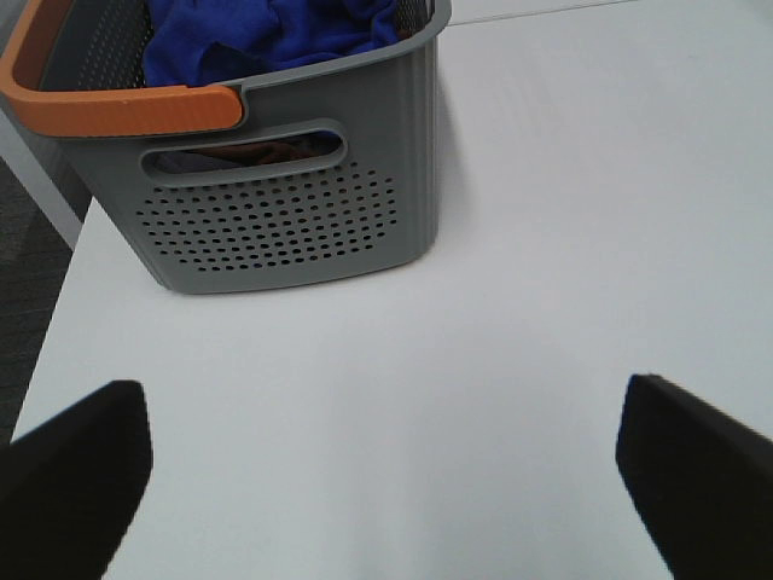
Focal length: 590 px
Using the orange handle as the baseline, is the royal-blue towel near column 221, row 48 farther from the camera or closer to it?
farther

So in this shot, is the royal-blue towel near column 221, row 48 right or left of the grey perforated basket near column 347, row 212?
left

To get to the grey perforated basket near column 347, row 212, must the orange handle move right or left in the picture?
right

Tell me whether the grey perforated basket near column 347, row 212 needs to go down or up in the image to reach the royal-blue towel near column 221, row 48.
up

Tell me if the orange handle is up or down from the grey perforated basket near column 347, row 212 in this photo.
up

